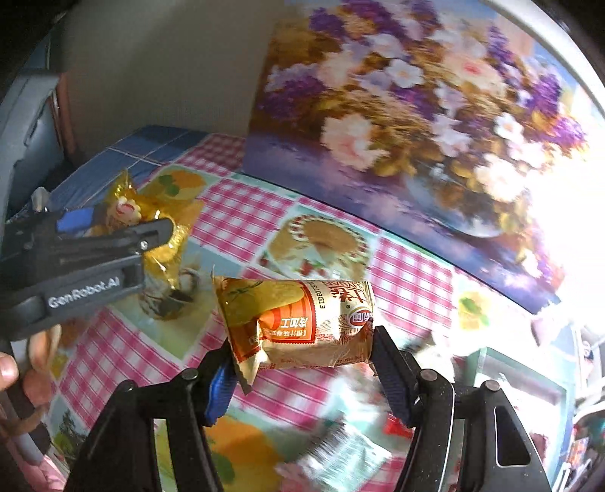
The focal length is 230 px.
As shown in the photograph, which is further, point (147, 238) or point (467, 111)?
point (467, 111)

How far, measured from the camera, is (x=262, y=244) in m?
0.26

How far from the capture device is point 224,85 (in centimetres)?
34.5

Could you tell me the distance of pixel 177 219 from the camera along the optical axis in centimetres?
14.5

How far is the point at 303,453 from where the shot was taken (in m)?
0.14

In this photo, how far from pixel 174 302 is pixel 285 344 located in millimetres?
163

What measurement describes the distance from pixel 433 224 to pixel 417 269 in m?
0.07

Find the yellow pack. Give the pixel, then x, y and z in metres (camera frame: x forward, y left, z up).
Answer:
(151,212), at (0.134, 0.108, 0.038)

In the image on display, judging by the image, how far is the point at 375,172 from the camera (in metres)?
0.27

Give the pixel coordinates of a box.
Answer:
(522, 379)

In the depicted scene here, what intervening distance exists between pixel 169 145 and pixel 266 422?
50.7cm

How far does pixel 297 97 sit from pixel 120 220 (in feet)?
0.83

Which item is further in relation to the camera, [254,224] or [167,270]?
[254,224]

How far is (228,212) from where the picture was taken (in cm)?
28.3

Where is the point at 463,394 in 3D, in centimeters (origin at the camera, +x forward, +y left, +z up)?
(6.1, -5.8, -4.7)

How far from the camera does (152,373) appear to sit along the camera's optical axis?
160 mm

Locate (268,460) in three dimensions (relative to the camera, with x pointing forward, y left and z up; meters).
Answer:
(0.138, 0.031, -0.155)

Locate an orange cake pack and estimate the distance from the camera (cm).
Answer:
(299, 322), 9.7 cm

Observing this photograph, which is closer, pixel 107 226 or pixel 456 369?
pixel 107 226

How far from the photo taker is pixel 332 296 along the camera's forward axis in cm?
10.8
